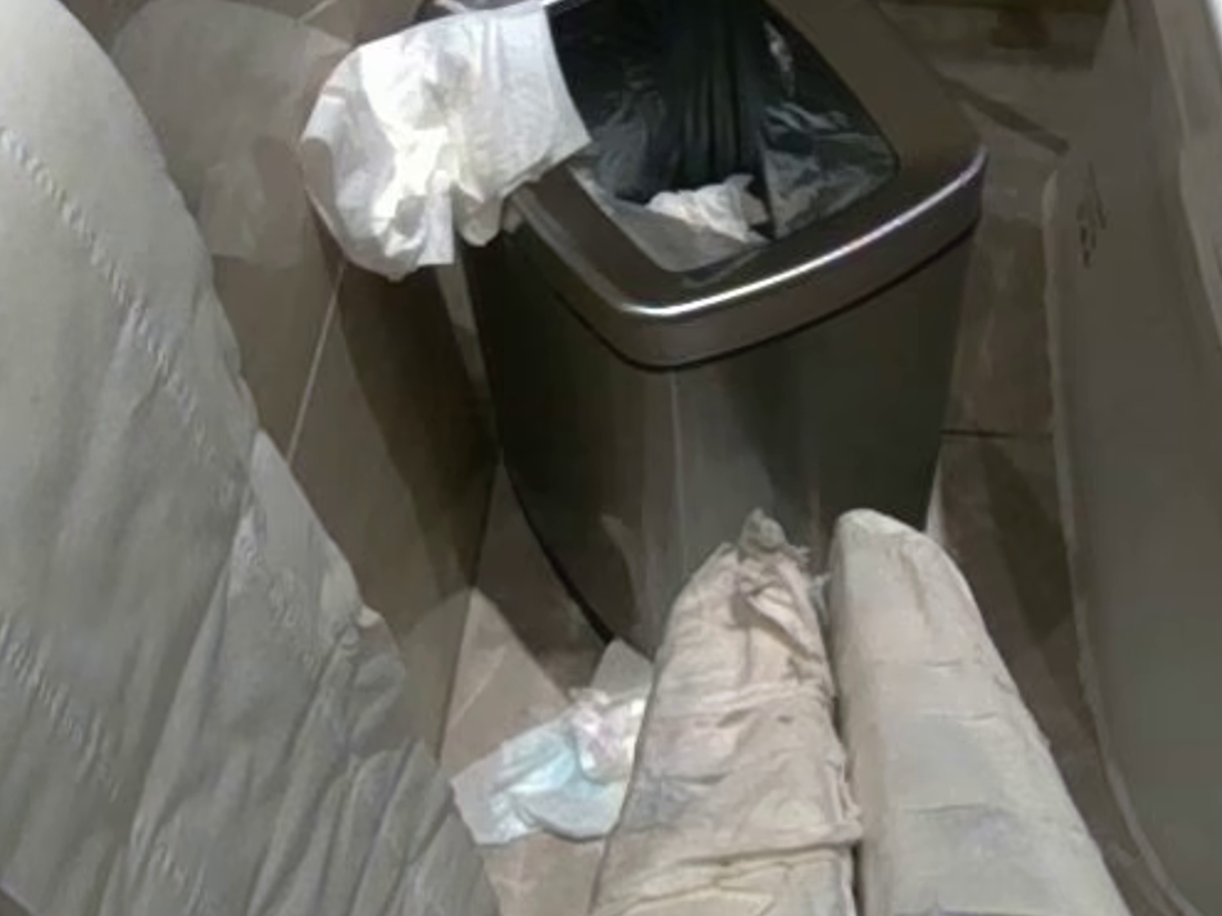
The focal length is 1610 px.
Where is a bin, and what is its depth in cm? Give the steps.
Pixel: (712, 364)
Edges: (474, 313), (978, 204)
Apparent size = √((978 − 474)² + (313 − 204)²) = 516 px
Physical size ≈ 22.3 cm
Distance from the camera = focal length × physical size / apparent size = 1610 × 22.3 / 516 = 69.6 cm
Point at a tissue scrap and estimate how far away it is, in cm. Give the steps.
Pixel: (448, 122)
Edges: (307, 187), (568, 96)
Apparent size = √((568 − 307)² + (187 − 96)²) = 276 px
Physical size ≈ 10.8 cm
Distance from the camera = focal length × physical size / apparent size = 1610 × 10.8 / 276 = 63.0 cm
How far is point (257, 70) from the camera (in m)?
0.547
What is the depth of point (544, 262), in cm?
64.2
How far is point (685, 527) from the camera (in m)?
0.732
